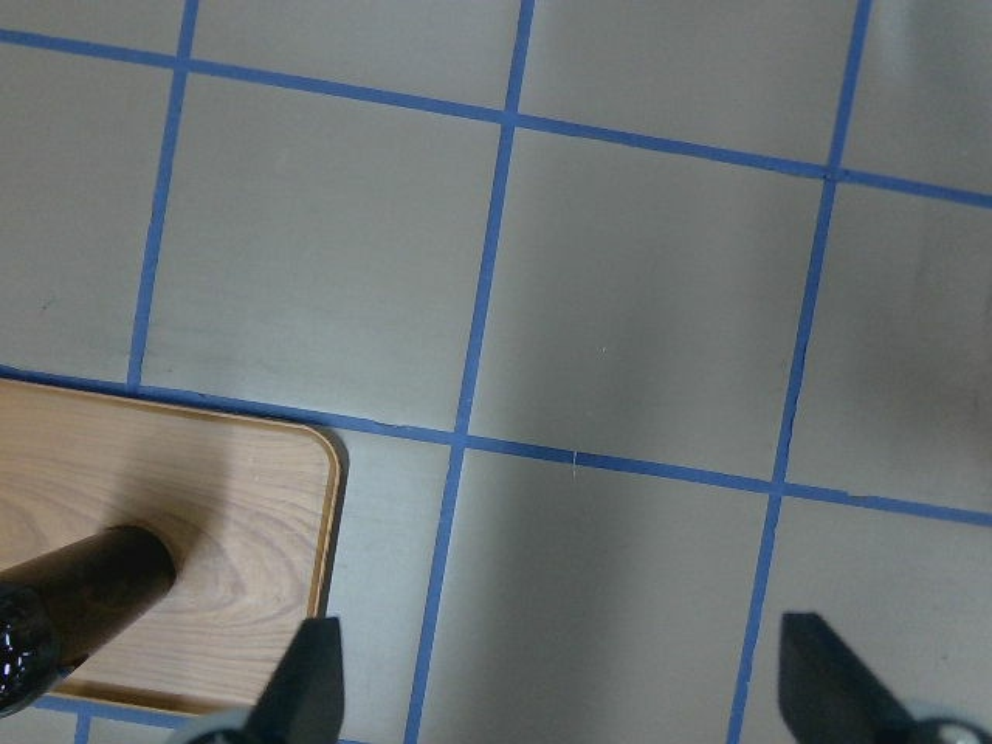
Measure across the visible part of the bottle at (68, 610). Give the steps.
Real size ≈ 6.5 cm
Edge pixels: (30, 561), (98, 650)
Size in pixels = √((98 − 30)² + (650 − 561)²) = 112 px
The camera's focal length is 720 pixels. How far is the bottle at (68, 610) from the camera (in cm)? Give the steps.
Depth = focal length × real size / size in pixels = 720 × 6.5 / 112 = 41.8 cm
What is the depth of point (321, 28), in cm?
52.6
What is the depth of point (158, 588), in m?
0.503
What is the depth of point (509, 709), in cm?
53.8
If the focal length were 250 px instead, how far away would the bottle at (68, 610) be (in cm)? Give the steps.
Depth = focal length × real size / size in pixels = 250 × 6.5 / 112 = 14.5 cm
